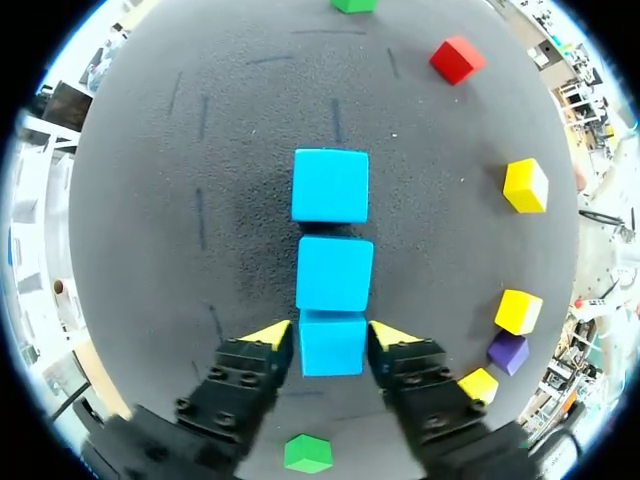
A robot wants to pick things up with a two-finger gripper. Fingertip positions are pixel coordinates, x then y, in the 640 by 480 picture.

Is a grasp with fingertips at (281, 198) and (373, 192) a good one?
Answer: Yes

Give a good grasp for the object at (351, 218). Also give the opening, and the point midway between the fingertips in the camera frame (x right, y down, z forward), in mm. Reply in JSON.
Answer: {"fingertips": [[275, 193], [378, 196]], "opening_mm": 53, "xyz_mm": [-1, -25, 104]}

